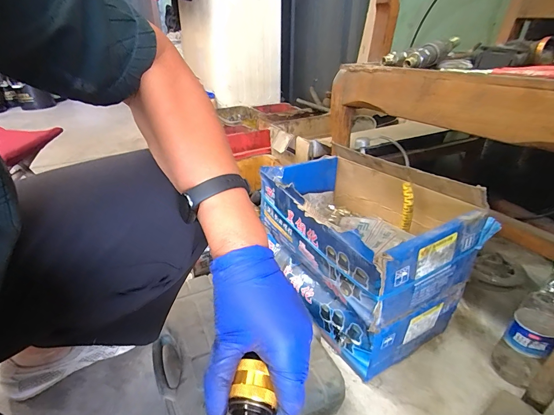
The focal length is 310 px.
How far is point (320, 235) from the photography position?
1.636ft

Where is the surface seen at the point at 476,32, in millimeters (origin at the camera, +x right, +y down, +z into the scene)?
(616, -546, 1050)

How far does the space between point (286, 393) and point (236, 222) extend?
134 mm

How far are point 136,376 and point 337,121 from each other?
2.121ft

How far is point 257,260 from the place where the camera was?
262 millimetres

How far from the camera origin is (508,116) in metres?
0.441

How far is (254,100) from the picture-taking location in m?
1.863

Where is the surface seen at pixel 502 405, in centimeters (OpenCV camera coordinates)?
(32.7, 29.1, 49.8)

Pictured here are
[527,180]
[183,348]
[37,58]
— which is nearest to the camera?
[37,58]

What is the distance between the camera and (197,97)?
0.967 ft

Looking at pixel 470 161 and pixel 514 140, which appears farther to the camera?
pixel 470 161

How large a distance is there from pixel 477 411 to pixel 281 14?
76.00 inches

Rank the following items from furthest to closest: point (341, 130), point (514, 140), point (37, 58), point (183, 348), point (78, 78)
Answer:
point (341, 130) > point (183, 348) > point (514, 140) > point (78, 78) > point (37, 58)

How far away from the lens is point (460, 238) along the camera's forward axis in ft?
1.568

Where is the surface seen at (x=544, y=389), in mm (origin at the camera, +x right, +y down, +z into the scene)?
(363, 250, 471)

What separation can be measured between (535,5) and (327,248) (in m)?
0.904

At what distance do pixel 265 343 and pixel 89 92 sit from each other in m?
0.252

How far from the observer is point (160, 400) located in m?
0.489

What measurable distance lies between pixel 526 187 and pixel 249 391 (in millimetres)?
996

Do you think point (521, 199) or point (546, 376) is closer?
point (546, 376)

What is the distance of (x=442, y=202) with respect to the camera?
22.32 inches

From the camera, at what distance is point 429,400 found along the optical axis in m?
0.514

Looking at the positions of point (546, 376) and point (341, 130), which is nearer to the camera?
point (546, 376)
